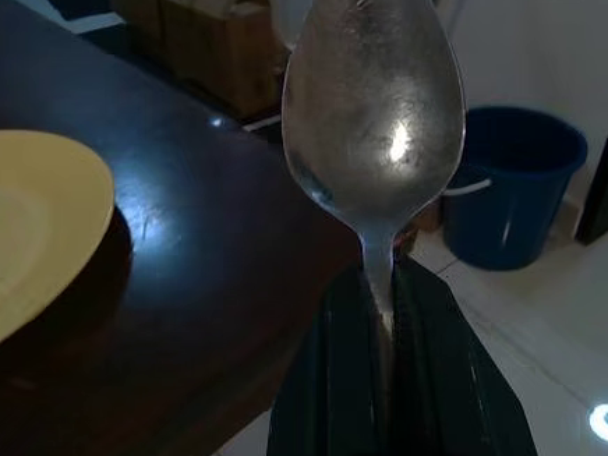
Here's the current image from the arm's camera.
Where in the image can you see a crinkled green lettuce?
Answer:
This photo doesn't show any crinkled green lettuce.
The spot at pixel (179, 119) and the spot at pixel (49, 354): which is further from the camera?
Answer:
the spot at pixel (179, 119)
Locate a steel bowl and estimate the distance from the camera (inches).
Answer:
I don't see the steel bowl anywhere in the frame.
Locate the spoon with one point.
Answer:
(374, 105)
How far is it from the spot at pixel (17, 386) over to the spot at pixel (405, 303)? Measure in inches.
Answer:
7.8in
